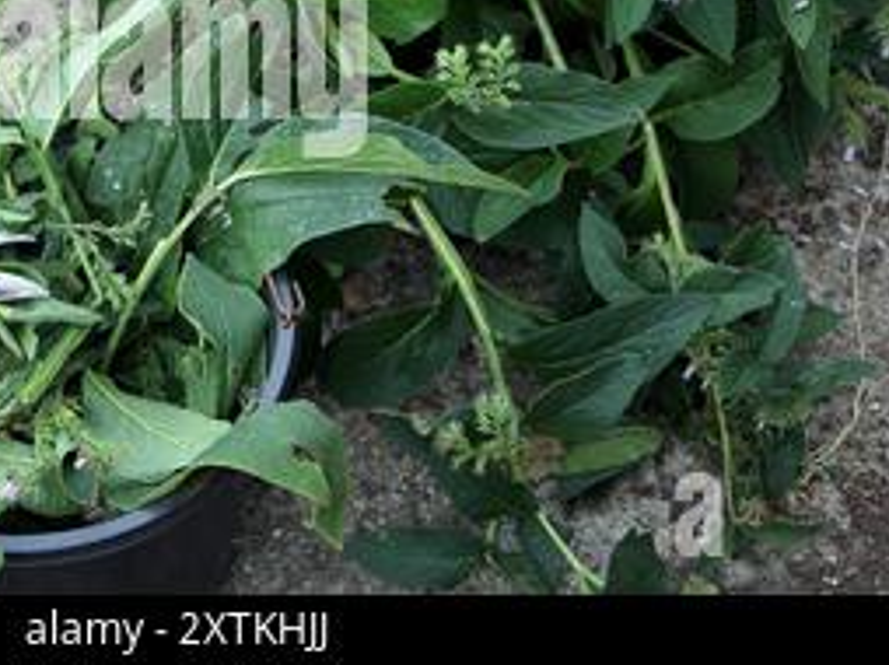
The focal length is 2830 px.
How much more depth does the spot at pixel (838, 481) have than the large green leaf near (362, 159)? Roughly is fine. 0.3 metres
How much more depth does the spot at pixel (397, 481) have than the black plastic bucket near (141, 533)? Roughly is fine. 0.3 metres
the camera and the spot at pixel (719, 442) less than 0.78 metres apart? no
